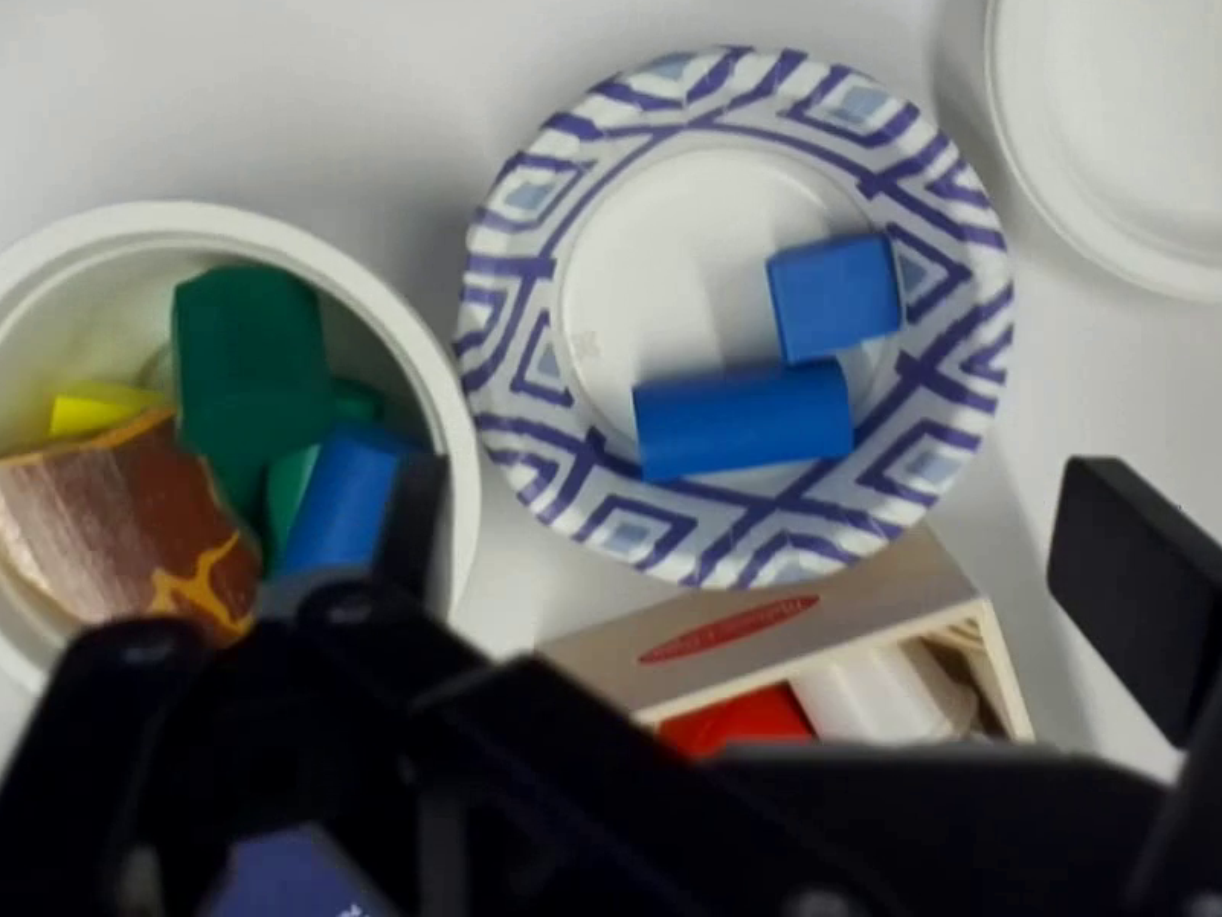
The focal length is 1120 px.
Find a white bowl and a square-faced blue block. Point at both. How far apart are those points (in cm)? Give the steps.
White bowl: pixel (60, 319), depth ≈ 30.7 cm
Square-faced blue block: pixel (832, 278), depth ≈ 32.3 cm
Offset across the image ≈ 21.6 cm
Depth offset = 32.3 − 30.7 = 1.6 cm
Distance = √(offset across the image² + depth offset²) = √(21.6² + 1.6²) = 21.7 cm
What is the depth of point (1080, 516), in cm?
15.2
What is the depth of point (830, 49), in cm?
32.3
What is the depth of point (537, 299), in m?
0.330
